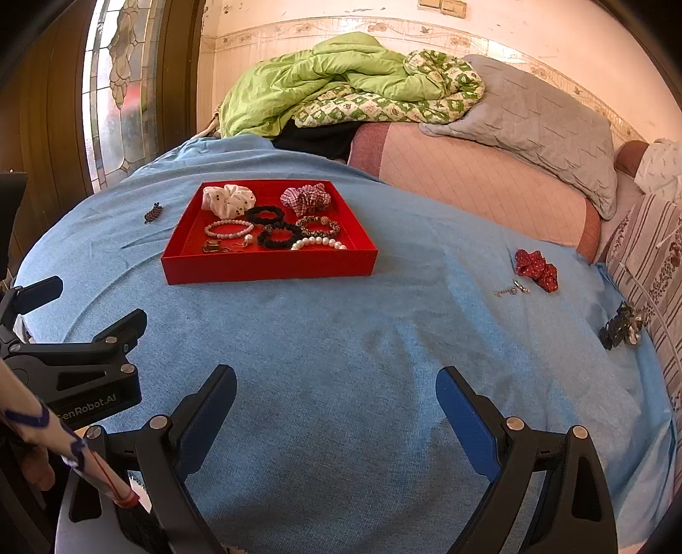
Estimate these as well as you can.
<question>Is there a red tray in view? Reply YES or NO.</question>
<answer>YES</answer>
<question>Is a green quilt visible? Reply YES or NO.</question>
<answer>YES</answer>
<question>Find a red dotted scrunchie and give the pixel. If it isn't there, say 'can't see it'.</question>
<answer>(536, 269)</answer>
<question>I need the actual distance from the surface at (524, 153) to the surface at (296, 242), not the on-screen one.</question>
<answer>658 mm</answer>
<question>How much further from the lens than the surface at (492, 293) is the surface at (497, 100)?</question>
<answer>138 mm</answer>
